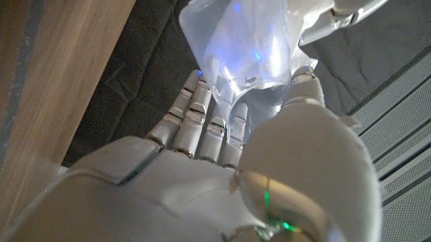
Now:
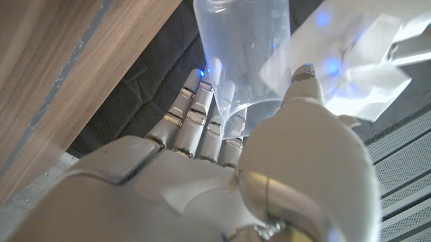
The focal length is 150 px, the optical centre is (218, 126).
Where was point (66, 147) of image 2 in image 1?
[59, 160]
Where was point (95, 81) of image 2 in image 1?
[67, 84]
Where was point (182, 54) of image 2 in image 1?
[158, 41]
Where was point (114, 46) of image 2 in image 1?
[75, 40]
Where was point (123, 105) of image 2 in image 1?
[108, 107]
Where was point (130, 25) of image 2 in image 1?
[86, 13]
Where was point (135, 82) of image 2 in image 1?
[115, 81]
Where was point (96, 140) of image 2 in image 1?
[89, 148]
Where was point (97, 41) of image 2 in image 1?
[49, 35]
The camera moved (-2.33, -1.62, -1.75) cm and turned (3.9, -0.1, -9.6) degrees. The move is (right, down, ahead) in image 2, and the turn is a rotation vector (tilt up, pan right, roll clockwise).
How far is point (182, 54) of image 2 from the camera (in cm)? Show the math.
In image 1: (158, 41)
Lens distortion: small, but non-square pixels can throw off triangulation
Estimated depth ~ 47.0 cm
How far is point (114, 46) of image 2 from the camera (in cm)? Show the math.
In image 1: (75, 40)
Lens distortion: small, but non-square pixels can throw off triangulation
Estimated depth ~ 28.7 cm
